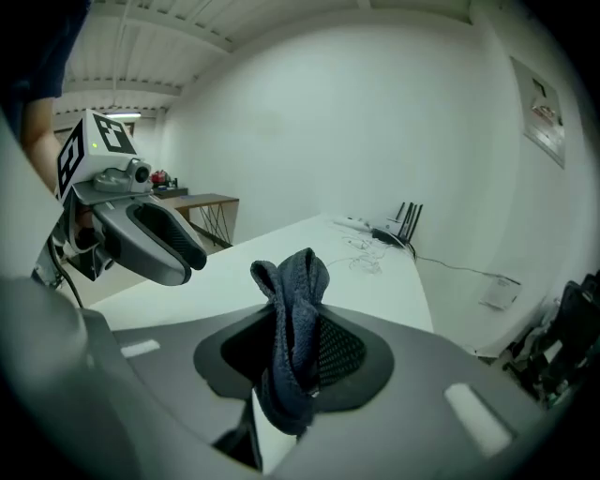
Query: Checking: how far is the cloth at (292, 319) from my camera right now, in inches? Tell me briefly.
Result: The cloth at (292, 319) sits 3.3 inches from the camera.
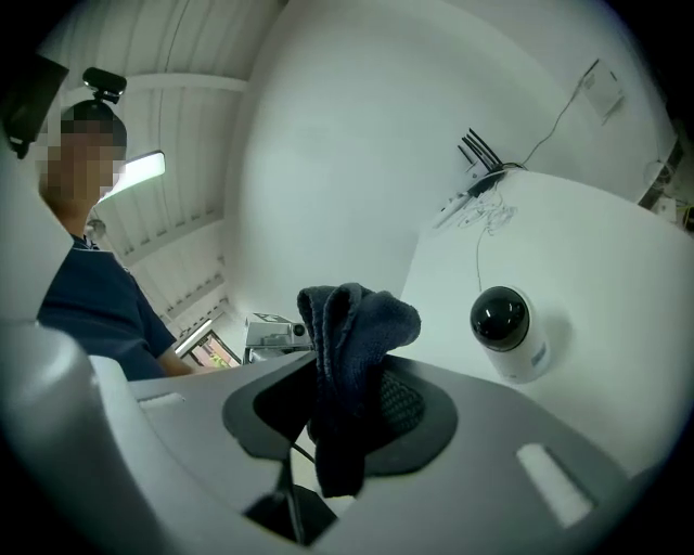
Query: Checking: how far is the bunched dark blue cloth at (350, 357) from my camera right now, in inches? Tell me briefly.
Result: The bunched dark blue cloth at (350, 357) sits 3.2 inches from the camera.
